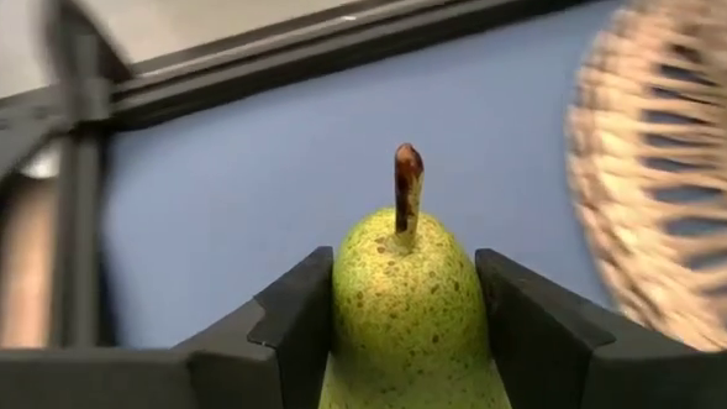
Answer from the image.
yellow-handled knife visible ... No
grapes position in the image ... Can't see any grapes
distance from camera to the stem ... 3.1 inches
